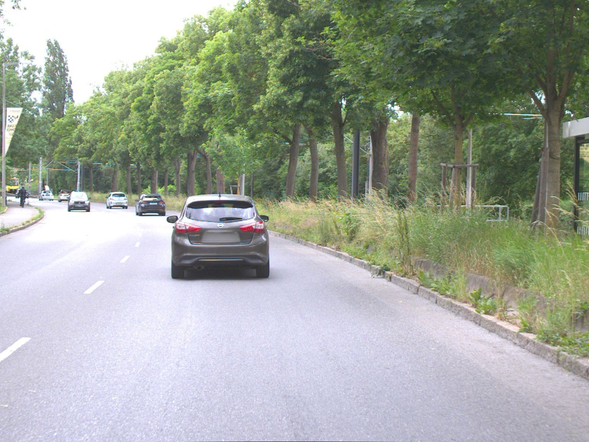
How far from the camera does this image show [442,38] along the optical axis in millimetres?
17412

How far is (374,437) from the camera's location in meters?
7.98

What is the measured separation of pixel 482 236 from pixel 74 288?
21.1 ft

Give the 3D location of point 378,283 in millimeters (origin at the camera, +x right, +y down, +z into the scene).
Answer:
(1421, 1048, 21394)

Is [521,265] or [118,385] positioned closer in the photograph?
[118,385]

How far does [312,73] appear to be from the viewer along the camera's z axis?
38396 millimetres

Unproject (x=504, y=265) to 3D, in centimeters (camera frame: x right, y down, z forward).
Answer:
(267, 57, 1606)

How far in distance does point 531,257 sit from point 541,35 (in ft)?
18.9

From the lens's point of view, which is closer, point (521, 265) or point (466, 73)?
point (521, 265)

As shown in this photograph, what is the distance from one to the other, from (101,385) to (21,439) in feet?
7.95

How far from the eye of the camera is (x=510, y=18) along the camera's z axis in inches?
763

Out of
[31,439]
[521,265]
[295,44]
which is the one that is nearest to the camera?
[31,439]

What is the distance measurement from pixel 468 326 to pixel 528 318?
4.28 ft

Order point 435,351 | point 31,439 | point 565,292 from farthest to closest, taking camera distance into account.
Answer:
point 565,292
point 435,351
point 31,439

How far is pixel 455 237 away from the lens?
20.5 metres

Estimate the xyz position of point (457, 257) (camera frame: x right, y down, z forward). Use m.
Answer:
(2.54, 0.57, 19.70)

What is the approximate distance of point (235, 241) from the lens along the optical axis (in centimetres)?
2158

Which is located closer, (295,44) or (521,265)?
(521,265)

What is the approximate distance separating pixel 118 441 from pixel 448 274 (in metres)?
12.6

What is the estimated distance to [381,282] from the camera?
21.7m

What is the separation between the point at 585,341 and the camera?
452 inches

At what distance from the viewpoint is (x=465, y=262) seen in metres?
19.1

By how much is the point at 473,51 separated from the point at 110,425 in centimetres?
1084
